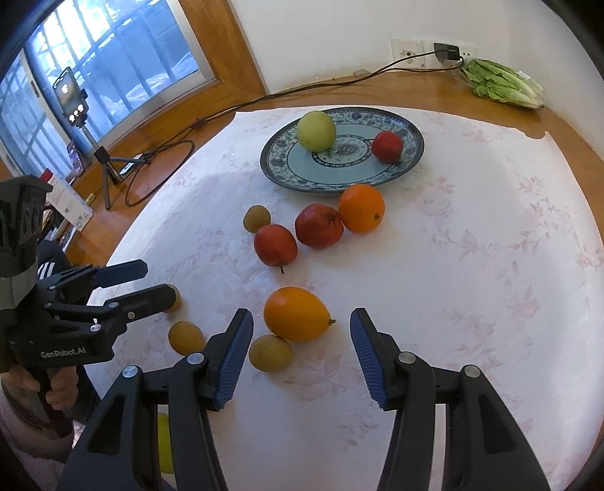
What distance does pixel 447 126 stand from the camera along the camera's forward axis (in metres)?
0.228

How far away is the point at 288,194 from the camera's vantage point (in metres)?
0.220

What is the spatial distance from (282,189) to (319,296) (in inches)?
4.80

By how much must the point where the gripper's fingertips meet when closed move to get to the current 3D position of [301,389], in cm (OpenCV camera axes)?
(-0.2, 4.5, -0.6)

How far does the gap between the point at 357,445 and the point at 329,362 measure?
5.6 centimetres

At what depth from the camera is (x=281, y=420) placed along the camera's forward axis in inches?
4.50

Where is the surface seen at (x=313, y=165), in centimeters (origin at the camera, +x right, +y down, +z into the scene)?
(1.2, -9.1, 22.9)

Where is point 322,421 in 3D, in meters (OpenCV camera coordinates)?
(0.011, 0.096, 0.109)

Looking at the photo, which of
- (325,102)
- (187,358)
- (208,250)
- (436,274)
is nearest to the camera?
(187,358)

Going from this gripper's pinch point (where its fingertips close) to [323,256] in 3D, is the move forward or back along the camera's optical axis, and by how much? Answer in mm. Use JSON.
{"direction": "forward", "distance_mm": 42}

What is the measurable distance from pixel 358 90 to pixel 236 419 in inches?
20.58

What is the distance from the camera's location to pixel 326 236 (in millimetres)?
156

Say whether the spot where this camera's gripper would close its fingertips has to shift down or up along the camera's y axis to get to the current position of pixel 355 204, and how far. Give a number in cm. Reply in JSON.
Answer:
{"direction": "up", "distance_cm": 7.0}

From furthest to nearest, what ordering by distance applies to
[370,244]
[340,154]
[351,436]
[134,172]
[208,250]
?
[134,172]
[340,154]
[208,250]
[370,244]
[351,436]

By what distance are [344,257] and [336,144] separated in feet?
0.484

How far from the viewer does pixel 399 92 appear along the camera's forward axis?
13.02 inches

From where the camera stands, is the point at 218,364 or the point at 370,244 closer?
the point at 218,364

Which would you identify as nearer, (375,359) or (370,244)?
(375,359)

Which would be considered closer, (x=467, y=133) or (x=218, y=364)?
(x=218, y=364)

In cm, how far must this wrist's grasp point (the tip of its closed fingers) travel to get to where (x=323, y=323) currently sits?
1.1

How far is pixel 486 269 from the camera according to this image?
0.417ft

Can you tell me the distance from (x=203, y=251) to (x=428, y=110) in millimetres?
372

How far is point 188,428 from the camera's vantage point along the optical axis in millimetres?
42

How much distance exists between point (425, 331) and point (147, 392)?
0.473ft

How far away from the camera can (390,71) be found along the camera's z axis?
1.353 ft

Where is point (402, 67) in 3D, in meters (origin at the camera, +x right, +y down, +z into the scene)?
(0.246, -0.462, 0.398)

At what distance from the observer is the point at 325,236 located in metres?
0.155
